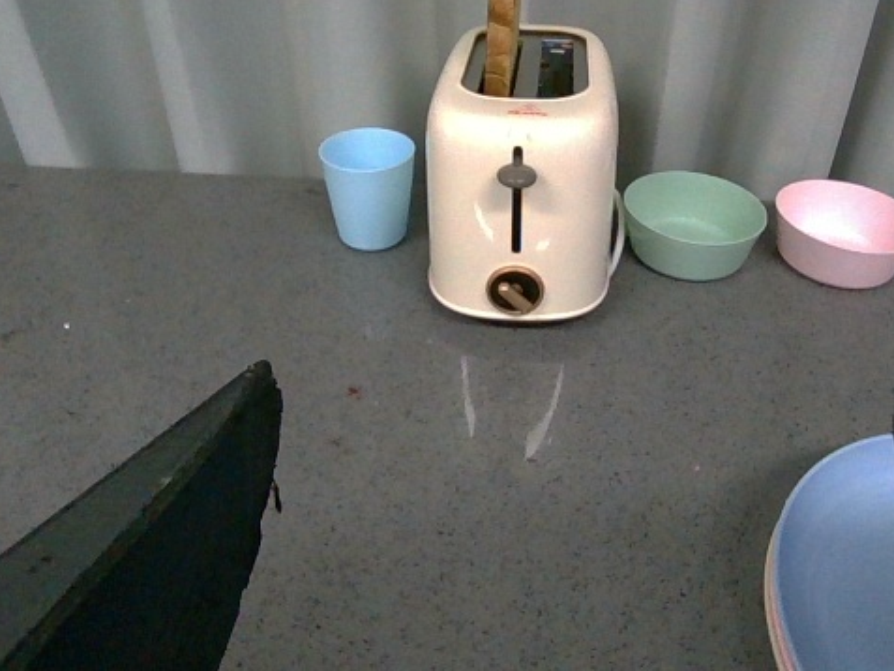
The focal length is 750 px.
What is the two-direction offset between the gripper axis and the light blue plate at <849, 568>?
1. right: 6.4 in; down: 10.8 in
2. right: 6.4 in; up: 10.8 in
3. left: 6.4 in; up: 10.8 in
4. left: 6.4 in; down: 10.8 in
1
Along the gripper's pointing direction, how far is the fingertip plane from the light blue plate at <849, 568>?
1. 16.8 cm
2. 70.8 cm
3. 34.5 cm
1
